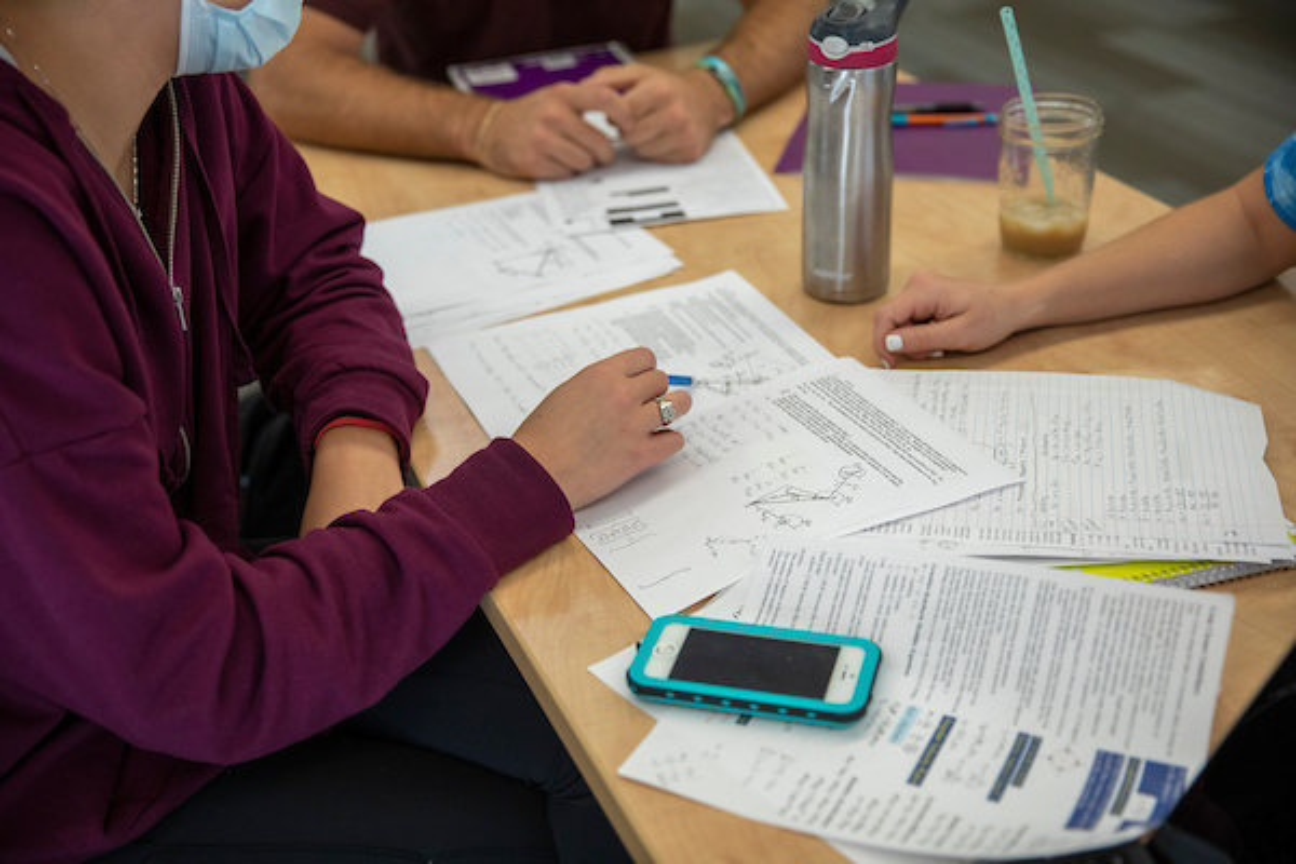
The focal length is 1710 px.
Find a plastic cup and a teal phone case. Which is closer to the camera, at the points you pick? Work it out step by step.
Plastic cup: at (1068, 173), depth ≈ 127.3 cm
Teal phone case: at (754, 696), depth ≈ 87.8 cm
Depths: 87.8 < 127.3
Closer: teal phone case
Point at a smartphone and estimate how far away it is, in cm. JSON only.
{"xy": [754, 670], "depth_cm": 89.7}
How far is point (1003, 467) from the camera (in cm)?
103.9
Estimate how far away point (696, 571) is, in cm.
98.3
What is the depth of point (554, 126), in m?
1.48
